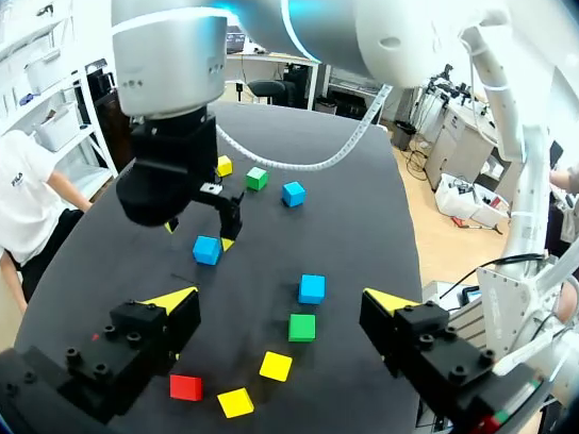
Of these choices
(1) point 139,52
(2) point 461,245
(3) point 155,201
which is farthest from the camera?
(2) point 461,245

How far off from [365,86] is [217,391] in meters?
3.047

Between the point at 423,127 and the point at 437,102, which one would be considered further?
the point at 423,127

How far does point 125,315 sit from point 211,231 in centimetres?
31.0

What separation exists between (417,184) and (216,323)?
2.055 m

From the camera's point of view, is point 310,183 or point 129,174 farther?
point 310,183

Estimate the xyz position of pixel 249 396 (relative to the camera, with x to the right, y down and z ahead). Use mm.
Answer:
(-45, 216, 202)

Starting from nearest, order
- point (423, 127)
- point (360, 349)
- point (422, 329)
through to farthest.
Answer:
point (422, 329)
point (360, 349)
point (423, 127)

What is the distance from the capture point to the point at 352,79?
2.391m

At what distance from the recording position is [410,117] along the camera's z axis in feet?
7.371

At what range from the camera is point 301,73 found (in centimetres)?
208.4

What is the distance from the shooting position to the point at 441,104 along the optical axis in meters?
1.685

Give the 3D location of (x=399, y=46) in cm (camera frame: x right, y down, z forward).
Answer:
(5.7, -8.5, 7.8)

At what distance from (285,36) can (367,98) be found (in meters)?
2.946

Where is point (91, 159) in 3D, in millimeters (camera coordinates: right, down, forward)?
(-1798, -514, 1385)

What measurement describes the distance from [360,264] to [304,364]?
17.9cm

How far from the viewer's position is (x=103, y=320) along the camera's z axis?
0.220 meters

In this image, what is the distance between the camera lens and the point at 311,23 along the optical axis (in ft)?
0.310

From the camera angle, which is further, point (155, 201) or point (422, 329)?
point (155, 201)

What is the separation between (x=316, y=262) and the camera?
0.341 m

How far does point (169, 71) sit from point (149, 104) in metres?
0.028

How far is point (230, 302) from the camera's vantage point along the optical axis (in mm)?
283

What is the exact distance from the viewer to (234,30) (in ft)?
6.551
